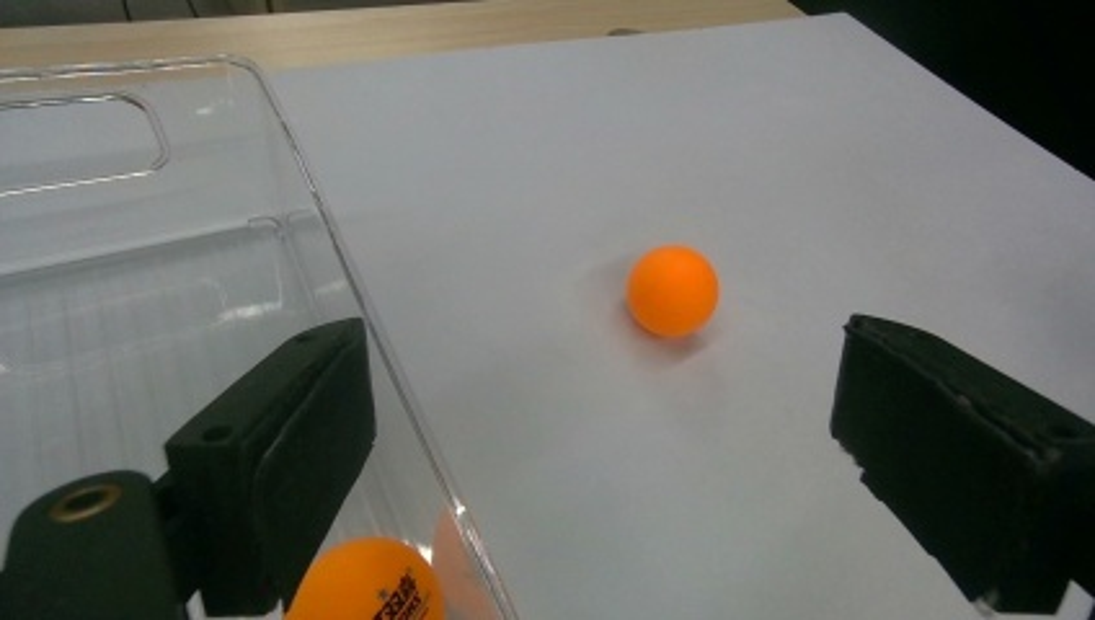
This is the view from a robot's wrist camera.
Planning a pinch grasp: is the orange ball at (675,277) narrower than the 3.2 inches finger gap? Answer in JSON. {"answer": true}
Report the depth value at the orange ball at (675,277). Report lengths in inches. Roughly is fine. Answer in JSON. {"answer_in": 9}
